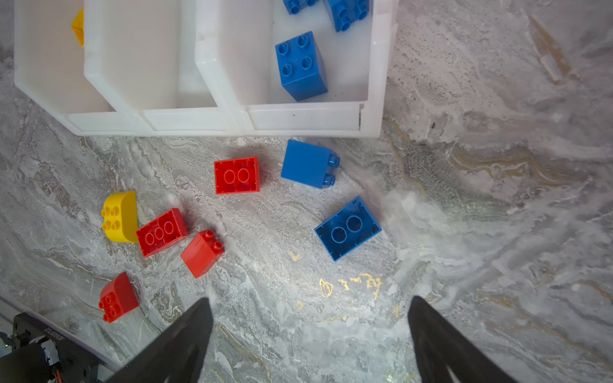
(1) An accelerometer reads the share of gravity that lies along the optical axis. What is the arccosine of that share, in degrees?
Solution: 18
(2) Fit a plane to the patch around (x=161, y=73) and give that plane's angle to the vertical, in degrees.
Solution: 7
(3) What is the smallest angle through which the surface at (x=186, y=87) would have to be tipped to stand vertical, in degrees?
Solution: 89
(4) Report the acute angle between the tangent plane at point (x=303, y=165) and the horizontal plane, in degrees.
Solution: 1
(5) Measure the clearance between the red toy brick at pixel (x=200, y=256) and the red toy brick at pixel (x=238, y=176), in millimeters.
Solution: 47
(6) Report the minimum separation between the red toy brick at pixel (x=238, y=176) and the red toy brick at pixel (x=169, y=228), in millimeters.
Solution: 55
